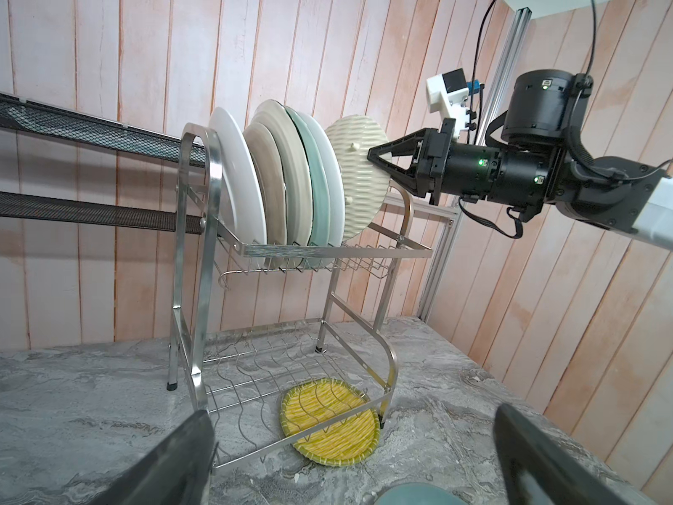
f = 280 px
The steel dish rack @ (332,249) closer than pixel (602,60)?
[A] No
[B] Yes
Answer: B
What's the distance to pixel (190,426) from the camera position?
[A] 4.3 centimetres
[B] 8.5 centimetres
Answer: B
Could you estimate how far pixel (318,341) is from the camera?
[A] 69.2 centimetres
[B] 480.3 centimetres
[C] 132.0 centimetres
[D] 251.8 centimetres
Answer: A
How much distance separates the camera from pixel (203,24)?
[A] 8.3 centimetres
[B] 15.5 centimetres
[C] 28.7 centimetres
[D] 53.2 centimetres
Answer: D
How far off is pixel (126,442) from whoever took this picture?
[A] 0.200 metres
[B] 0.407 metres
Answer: B
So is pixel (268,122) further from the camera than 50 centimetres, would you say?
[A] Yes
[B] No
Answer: B
